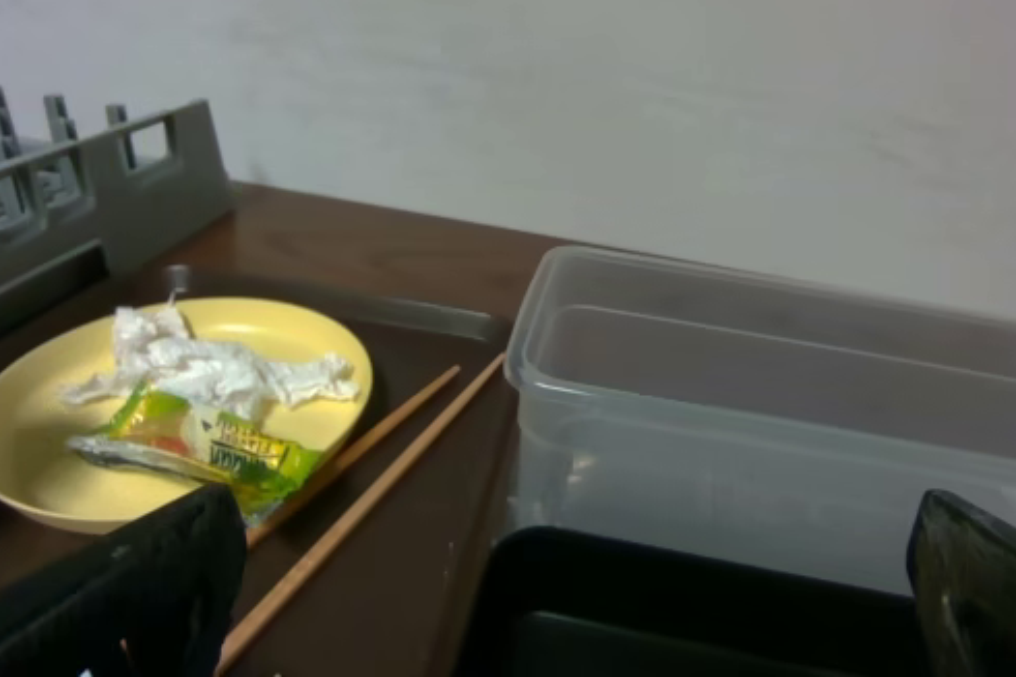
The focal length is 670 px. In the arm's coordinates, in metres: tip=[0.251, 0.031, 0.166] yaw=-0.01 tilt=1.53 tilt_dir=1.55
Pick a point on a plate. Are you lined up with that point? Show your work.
Plate: at (36, 429)
Going straight down, the gripper lands: below the image
Offset right in the image ≈ -0.255 m
Offset up in the image ≈ 0.197 m
Image right, in the arm's axes = (cos(yaw), sin(yaw)) = (cos(-0.01), sin(-0.01)) = (1.000, -0.010)
Image up, in the arm's axes = (-sin(yaw), cos(yaw)) = (0.010, 1.000)
Move = offset right × image right + offset up × image up = -0.255 × (1.000, -0.010) + 0.197 × (0.010, 1.000) = (-0.253, 0.200) m
Goal = tip + move = (0.251, 0.031) + (-0.253, 0.200) = (-0.002, 0.231) m
Distance to move = √((-0.253)² + 0.200²) = 0.323 m
Lined up (within 0.02 m)? 0.323 ≥ 0.02, so no
